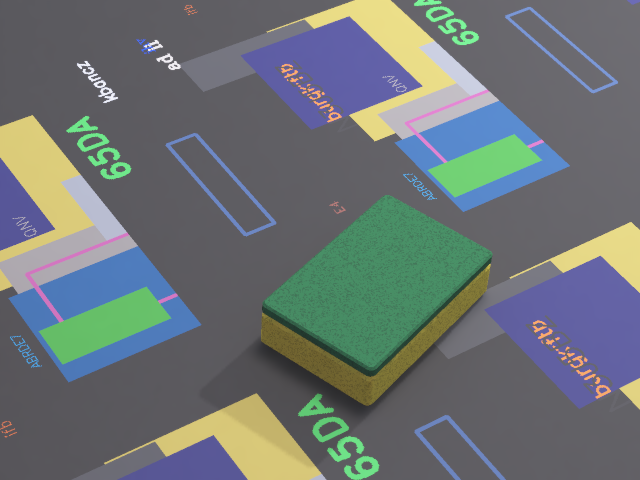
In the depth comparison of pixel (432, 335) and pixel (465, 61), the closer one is pixel (432, 335).
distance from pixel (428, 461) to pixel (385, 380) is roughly 4.1 centimetres
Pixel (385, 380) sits 75.8 centimetres from the camera.
